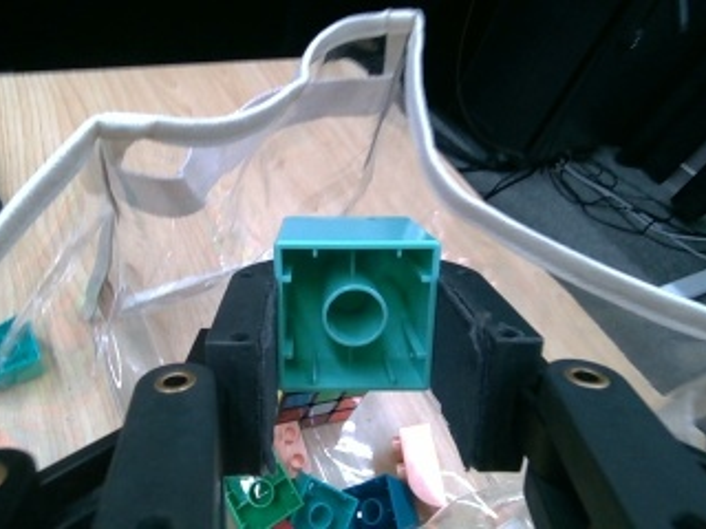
(1) Is the spot at pixel column 592, row 166 further away from the camera than the teal brick seen at column 354, row 320?
Solution: Yes.
(2) Is the spot at pixel column 153, row 413 further away from the camera than the spot at pixel column 118, row 25?
Solution: No.
(3) Is the spot at pixel column 528, row 199 further away from the camera than the spot at pixel column 680, row 316?
Solution: Yes.
(4) Can you estimate how far the teal brick seen at column 354, row 320 is from the spot at pixel column 118, row 25?
Solution: 124 centimetres.
